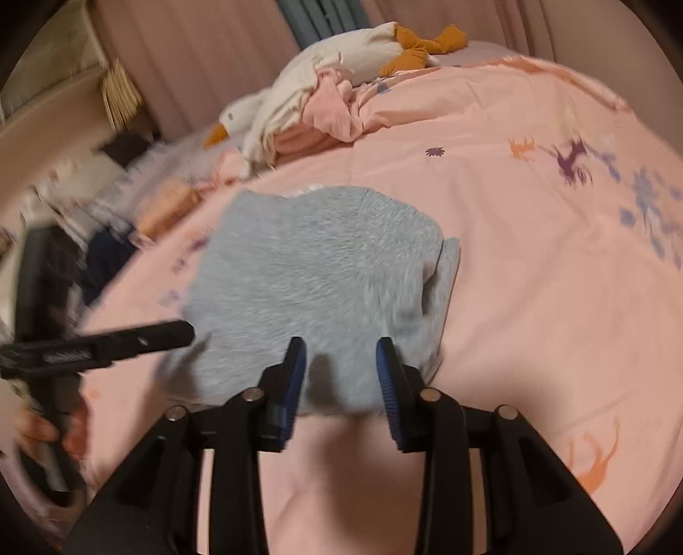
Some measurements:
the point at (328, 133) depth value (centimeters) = 40.1
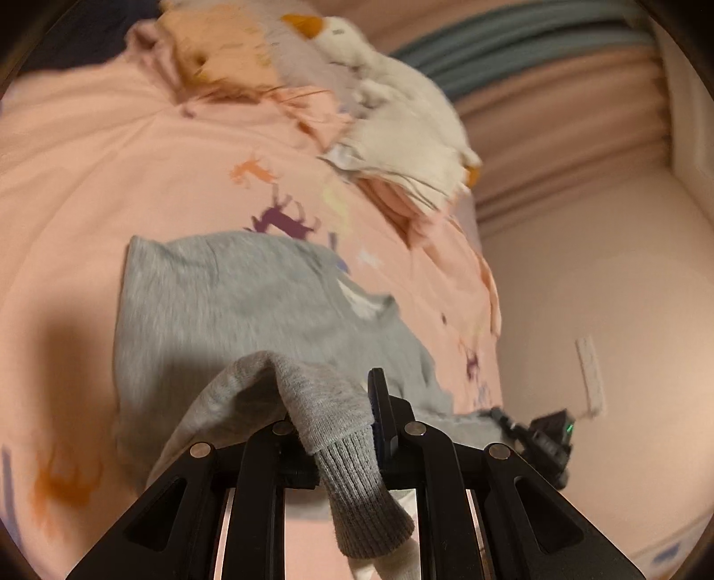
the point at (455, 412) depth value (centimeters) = 52.3
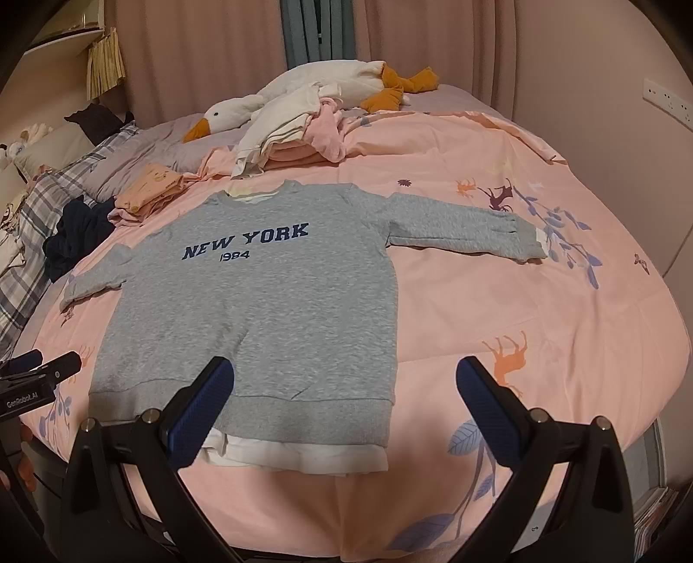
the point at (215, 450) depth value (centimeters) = 17.7
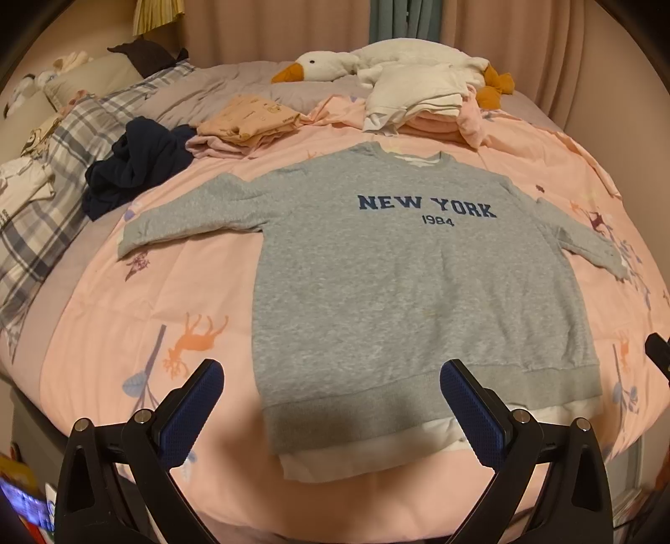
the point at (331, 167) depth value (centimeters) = 40.4
